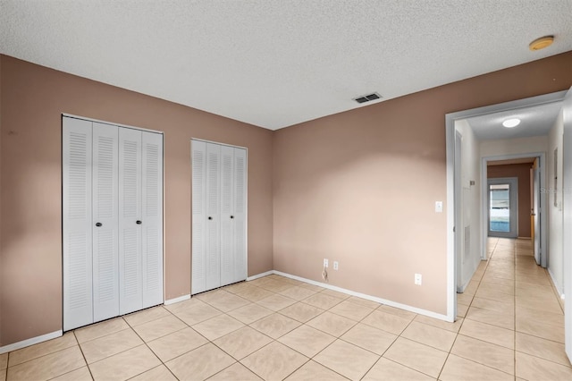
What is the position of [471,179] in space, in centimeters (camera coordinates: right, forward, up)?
(325, 468, 20)

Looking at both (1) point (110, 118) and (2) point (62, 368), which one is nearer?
(2) point (62, 368)

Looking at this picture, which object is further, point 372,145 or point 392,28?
point 372,145

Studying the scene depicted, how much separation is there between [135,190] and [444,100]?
11.9 feet

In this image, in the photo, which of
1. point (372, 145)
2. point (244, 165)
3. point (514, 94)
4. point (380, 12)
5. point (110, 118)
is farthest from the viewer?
point (244, 165)

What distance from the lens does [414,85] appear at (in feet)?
9.60

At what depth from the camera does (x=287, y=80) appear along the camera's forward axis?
284 centimetres

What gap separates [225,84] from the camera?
292 centimetres

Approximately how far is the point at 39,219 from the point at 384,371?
3.27 meters

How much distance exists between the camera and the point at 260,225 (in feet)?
14.9

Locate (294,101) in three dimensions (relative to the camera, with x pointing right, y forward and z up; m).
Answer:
(0.11, 3.42, 1.14)

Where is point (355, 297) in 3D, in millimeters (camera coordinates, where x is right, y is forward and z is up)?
(927, 3580, -1429)

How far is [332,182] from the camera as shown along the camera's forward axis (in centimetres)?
394

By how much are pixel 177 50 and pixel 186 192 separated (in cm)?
183

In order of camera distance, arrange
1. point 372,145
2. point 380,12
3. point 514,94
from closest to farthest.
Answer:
point 380,12, point 514,94, point 372,145

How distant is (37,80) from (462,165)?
5.13 meters

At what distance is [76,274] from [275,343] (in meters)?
2.10

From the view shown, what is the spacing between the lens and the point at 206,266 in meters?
3.78

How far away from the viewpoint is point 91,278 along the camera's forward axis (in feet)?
9.11

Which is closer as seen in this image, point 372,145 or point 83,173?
point 83,173

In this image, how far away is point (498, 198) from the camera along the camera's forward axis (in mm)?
9102

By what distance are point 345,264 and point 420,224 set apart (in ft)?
3.84

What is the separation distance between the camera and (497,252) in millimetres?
6355
